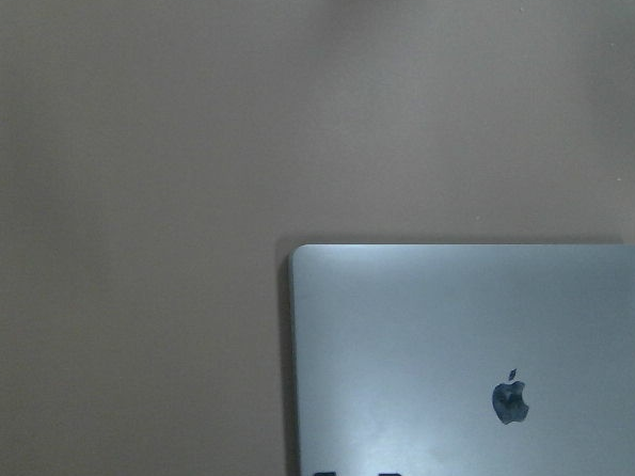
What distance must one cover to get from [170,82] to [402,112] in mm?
159

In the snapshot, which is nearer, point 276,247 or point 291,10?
point 276,247

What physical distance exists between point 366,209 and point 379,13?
0.145m

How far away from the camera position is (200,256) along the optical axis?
0.299 meters

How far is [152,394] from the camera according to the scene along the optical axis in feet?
0.930

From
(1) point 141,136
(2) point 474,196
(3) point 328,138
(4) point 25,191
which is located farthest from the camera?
(2) point 474,196

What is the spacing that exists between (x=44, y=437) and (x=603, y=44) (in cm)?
50.3

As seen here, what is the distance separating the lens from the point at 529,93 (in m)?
0.390

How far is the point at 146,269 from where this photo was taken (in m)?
0.289

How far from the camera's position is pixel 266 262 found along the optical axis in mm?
310

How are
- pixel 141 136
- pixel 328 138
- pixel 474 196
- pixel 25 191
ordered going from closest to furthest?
1. pixel 25 191
2. pixel 141 136
3. pixel 328 138
4. pixel 474 196

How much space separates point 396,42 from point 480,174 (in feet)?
0.377

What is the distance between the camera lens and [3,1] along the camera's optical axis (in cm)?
28.0

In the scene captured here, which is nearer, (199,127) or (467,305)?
(199,127)

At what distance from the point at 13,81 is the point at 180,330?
0.553 ft

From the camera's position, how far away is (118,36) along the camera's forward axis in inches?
11.72

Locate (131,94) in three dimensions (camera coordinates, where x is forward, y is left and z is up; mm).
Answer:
(297, 111, 86)

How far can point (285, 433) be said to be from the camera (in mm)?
301

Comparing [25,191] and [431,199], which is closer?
[25,191]

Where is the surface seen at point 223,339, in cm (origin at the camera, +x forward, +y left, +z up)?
(29.8, 5.6, -6.1)

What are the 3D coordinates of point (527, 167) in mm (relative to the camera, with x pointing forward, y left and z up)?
(382, -163, 55)

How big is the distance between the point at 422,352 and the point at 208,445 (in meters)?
0.144

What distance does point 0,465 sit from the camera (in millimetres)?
258
